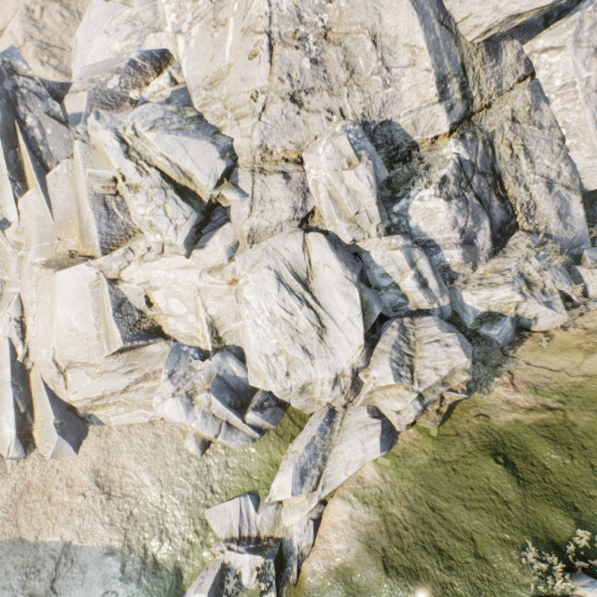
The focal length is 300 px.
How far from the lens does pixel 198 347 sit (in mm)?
12562

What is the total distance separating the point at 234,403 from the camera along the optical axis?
12031 mm

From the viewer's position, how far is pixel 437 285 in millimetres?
11148

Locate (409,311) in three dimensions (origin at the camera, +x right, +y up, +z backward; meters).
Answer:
(4.22, -0.48, -11.29)

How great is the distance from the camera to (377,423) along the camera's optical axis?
10.5 m

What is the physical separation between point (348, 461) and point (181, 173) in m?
12.1

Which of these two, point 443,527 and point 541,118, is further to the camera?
point 541,118

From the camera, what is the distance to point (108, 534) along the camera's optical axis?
1123cm

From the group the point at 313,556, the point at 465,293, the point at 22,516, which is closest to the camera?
the point at 313,556

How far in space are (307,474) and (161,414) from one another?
6.54 meters

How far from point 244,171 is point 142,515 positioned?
45.2ft

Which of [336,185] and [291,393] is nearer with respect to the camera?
[336,185]

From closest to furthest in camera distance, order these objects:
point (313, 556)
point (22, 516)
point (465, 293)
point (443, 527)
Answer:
1. point (443, 527)
2. point (313, 556)
3. point (465, 293)
4. point (22, 516)

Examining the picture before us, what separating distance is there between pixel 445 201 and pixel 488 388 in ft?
22.2

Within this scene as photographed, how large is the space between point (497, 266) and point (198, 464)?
45.7 feet

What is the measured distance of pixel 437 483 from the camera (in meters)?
9.08

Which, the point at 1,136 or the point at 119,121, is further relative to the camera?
the point at 1,136

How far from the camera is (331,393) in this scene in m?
10.9

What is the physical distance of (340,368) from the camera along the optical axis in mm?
10445

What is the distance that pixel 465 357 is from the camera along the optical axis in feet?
29.1

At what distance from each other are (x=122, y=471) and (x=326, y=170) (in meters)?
14.3

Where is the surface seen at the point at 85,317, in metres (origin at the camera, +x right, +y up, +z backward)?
(-9.15, -0.82, -12.82)

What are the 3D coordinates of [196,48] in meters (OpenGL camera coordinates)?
(-4.09, 9.99, -11.95)
